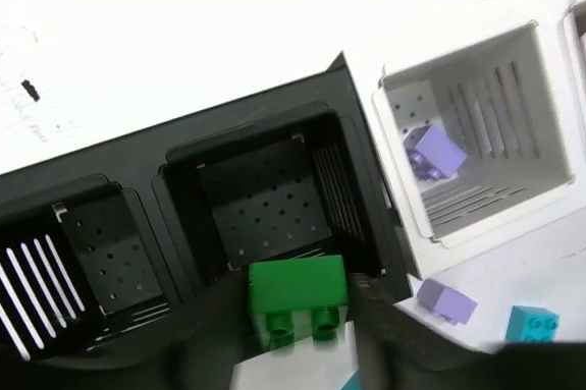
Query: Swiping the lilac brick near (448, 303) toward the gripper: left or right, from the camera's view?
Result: Left
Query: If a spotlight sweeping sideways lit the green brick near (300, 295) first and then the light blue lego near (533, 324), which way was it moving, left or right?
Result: Right
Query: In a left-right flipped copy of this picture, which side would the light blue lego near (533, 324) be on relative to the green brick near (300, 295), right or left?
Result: Left
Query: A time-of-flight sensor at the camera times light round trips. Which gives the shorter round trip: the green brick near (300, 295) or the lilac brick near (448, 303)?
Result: The green brick
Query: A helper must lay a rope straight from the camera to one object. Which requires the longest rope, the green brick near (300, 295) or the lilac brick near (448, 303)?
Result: The lilac brick
